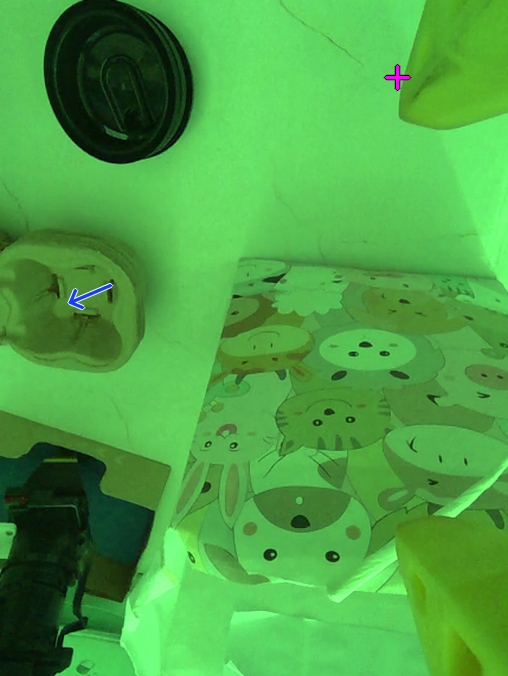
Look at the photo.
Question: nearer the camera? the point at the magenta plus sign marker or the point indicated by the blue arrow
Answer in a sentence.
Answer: That's the point at the magenta plus sign marker.

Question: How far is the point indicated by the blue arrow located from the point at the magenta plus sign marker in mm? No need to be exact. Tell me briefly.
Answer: Roughly 294mm.

